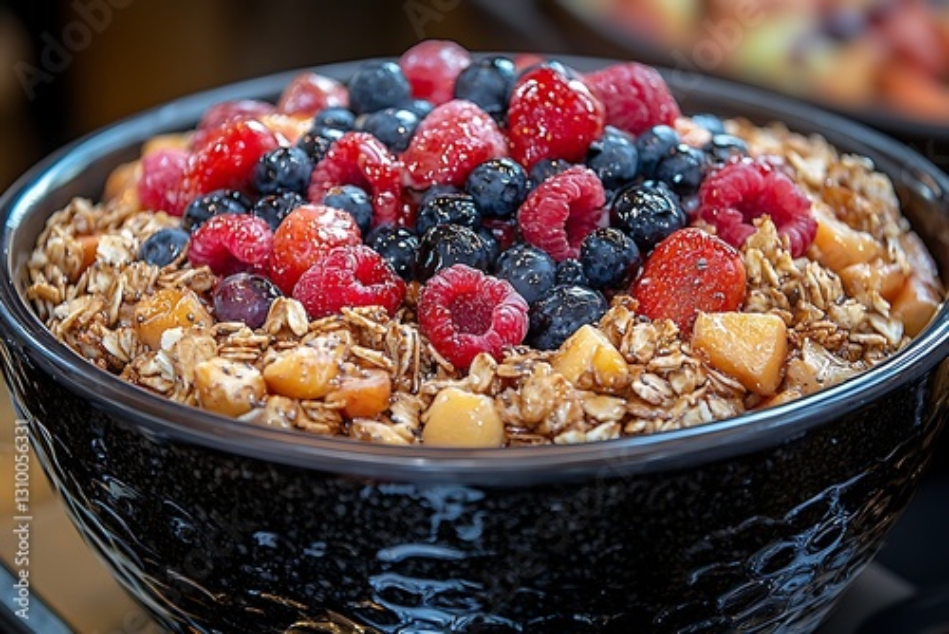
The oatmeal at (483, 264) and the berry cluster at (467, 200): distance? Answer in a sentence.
In the real scene, the oatmeal at (483, 264) and the berry cluster at (467, 200) are separated by 0.6 in, point to point.
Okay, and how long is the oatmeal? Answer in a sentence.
Based on the photo, the length of the oatmeal is estimated at 6.3 in.
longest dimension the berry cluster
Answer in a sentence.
Along its longest axis, the berry cluster measures 4.8 in.
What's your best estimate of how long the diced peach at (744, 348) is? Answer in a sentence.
The estimated length of the diced peach at (744, 348) is 0.7 in.
